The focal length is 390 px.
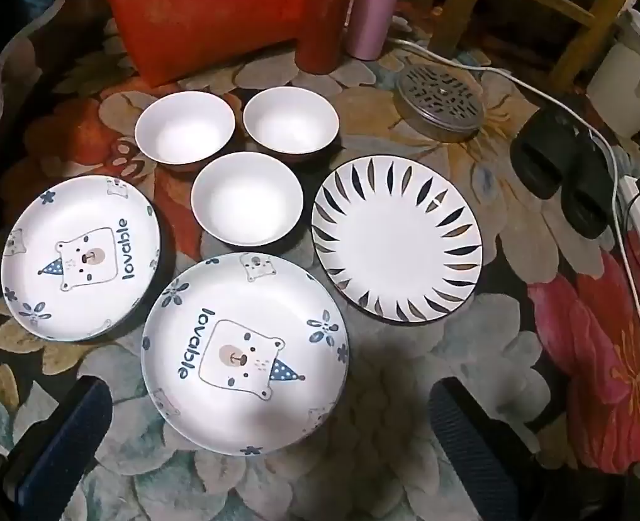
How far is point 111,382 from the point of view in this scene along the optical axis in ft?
1.06

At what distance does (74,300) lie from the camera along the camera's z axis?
337 millimetres

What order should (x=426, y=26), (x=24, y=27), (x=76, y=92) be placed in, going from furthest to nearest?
(x=426, y=26) → (x=76, y=92) → (x=24, y=27)

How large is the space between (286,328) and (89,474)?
0.809ft

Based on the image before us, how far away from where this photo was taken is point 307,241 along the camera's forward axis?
1.372ft

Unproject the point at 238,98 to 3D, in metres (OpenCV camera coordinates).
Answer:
(-0.106, -0.221, 0.487)

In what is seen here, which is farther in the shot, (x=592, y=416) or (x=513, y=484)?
(x=592, y=416)

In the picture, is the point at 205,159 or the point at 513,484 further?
the point at 205,159

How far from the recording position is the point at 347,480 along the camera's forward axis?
326mm

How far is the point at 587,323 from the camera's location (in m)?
0.45

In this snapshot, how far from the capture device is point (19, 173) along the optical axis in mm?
386

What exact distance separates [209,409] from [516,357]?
1.133 feet

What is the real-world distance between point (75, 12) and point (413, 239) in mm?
753

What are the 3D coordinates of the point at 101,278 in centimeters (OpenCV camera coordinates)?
(-22.3, 1.8, 35.2)

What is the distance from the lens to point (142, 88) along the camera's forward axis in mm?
472

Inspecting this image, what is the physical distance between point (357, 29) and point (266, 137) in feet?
0.81

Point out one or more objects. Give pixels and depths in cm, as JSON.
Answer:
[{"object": "floral cloth", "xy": [338, 481], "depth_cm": 32.4}, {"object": "perforated metal lid", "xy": [442, 103], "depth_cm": 49.9}, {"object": "leaf-pattern plate", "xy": [398, 239], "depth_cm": 43.4}, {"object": "red flask", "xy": [328, 2], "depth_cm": 41.9}]

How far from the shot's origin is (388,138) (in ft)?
1.64
